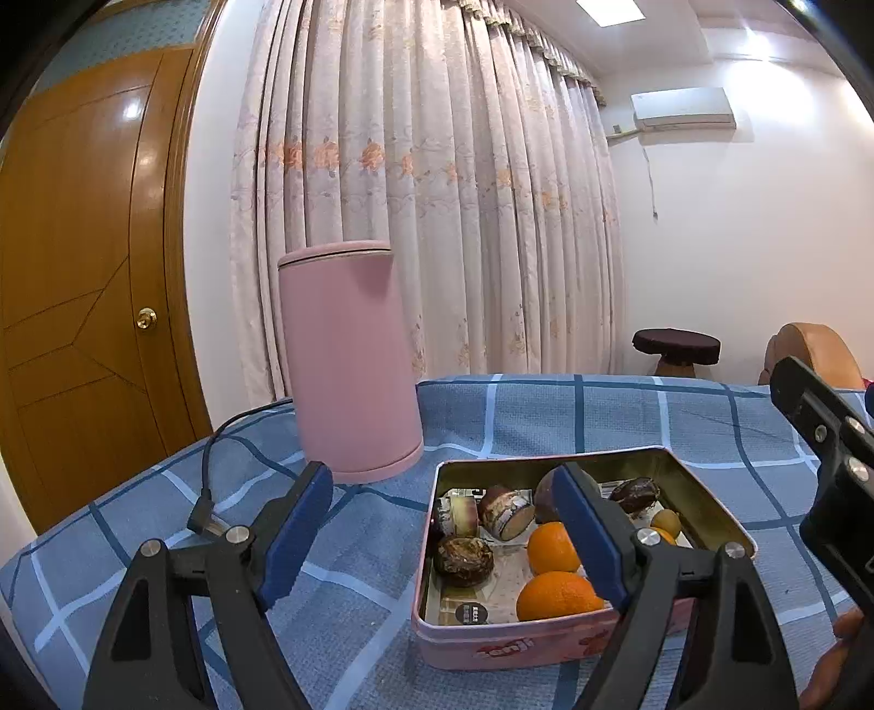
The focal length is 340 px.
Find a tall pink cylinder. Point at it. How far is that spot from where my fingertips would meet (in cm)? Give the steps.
Where the fingertips would meet: pixel (439, 464), depth ≈ 13.1 cm
Tall pink cylinder: pixel (349, 360), depth ≈ 29.2 cm
Ahead = object depth - fingertip depth = 29.2 - 13.1 = 16.1 cm
Right of the fingertips ≈ -8.0 cm
Down from the fingertips ≈ -5.0 cm
Total distance = sqrt(ahead^2 + right^2 + down^2) = sqrt(16.1^2 + (-8.0)^2 + (-5.0)^2) = 18.7 cm
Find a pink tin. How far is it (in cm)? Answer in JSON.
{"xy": [546, 649], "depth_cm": 11.6}
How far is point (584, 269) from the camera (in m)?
1.92
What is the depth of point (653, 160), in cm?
176.8
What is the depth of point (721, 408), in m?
0.30
